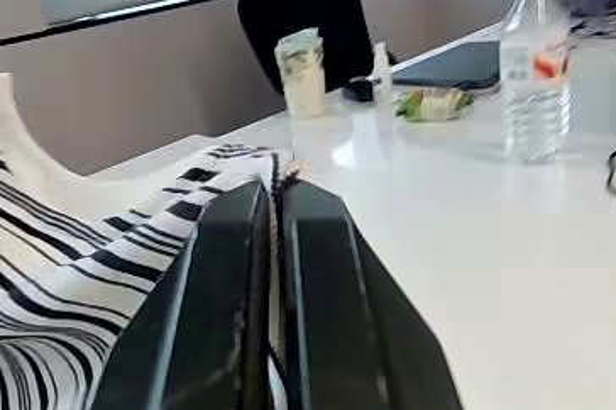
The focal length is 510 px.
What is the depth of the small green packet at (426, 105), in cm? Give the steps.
True size ≈ 10.9 cm
Endpoints: (398, 105), (467, 105)
Size in the image = 467 − 398 = 69 px
Depth = focal length × true size / size in the image = 510 × 10.9 / 69 = 80.6 cm
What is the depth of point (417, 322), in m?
0.064
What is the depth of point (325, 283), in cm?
6.6
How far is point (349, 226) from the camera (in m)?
0.076
